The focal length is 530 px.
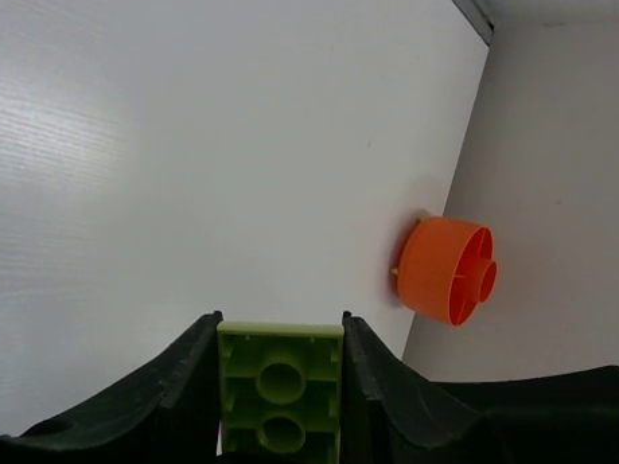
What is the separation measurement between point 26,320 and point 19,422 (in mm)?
76

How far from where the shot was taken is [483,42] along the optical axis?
819 mm

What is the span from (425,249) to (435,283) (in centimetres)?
4.9

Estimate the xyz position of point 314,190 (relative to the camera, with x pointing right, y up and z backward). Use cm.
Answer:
(0.5, 4.3, -56.1)

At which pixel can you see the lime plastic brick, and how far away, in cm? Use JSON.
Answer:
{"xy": [280, 406], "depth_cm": 14.0}

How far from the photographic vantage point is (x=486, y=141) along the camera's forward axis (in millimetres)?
896

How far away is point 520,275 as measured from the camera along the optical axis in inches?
33.25

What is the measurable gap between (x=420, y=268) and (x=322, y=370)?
602 mm

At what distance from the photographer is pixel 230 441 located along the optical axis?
0.465ft

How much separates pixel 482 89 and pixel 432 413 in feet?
3.01

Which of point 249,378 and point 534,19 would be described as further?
point 534,19

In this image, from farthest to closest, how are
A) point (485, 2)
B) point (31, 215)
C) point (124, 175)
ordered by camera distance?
point (485, 2) → point (124, 175) → point (31, 215)

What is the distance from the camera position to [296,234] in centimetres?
55.5

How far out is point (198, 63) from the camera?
406 millimetres

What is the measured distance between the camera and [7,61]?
0.30 meters

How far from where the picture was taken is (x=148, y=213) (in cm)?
40.1

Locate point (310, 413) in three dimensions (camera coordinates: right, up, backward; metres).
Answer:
(0.000, -0.050, -0.141)

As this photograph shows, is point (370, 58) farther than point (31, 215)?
Yes
